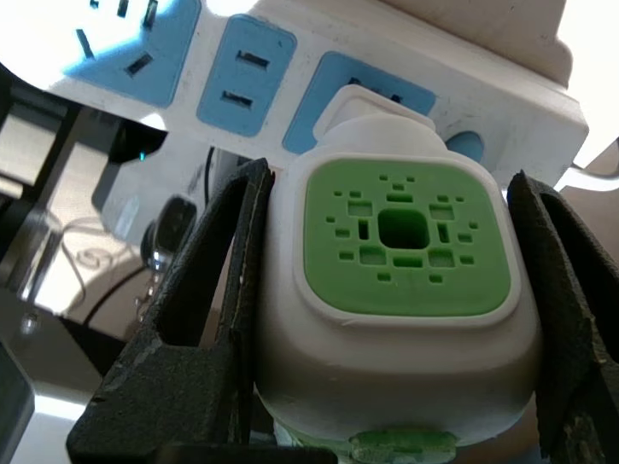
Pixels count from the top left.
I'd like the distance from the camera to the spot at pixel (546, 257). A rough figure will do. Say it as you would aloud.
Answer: Nine centimetres
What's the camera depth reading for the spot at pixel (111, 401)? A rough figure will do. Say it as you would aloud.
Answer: Seven centimetres
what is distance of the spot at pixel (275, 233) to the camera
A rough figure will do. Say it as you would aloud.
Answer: Nine centimetres
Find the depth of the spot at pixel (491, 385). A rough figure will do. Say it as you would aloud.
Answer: Eight centimetres
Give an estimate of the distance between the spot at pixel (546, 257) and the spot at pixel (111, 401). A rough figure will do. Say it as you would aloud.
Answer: Seven centimetres
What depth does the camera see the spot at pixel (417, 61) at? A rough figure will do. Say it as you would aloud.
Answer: Fifteen centimetres
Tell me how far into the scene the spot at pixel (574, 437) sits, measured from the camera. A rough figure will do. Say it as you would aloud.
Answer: Eight centimetres
